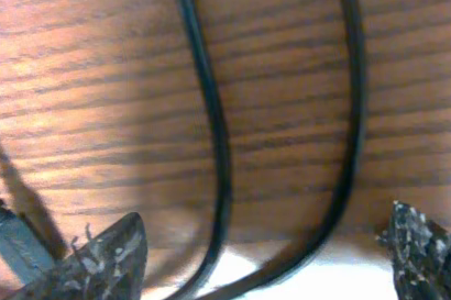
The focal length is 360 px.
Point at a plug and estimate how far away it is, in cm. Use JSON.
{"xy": [14, 240], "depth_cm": 10.9}
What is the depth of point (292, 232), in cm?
10.4
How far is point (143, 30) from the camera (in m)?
0.10
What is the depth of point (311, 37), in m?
0.10
